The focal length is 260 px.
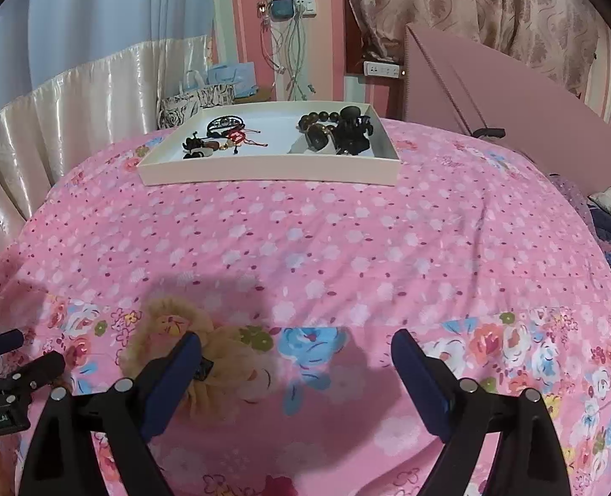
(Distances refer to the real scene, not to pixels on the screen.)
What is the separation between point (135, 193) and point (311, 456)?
1.157ft

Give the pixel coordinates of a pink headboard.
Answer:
[505,108]

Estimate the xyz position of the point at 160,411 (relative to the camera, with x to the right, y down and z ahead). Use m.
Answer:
(-0.047, 0.053, 0.063)

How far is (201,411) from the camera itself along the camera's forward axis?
119mm

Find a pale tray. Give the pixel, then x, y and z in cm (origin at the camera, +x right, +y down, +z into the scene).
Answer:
(269, 173), at (-4.0, -8.4, 28.4)

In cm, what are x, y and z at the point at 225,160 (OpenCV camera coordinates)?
(-8.9, -9.9, 27.3)

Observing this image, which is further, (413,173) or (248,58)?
(248,58)

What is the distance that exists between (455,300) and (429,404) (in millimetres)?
127

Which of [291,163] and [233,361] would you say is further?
[291,163]

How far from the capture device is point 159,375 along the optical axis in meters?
0.070

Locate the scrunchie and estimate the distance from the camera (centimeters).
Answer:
[167,332], 15.5 centimeters

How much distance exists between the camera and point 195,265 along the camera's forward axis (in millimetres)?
201

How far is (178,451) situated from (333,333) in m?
0.122

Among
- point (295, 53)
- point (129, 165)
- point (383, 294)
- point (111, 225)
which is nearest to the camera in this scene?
point (383, 294)

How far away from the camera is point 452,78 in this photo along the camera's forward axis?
725 millimetres

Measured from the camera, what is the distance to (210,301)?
0.579 feet

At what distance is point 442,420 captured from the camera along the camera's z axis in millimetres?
59

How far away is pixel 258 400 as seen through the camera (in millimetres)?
127

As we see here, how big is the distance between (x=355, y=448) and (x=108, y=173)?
1.513 feet

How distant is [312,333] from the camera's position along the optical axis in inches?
6.25
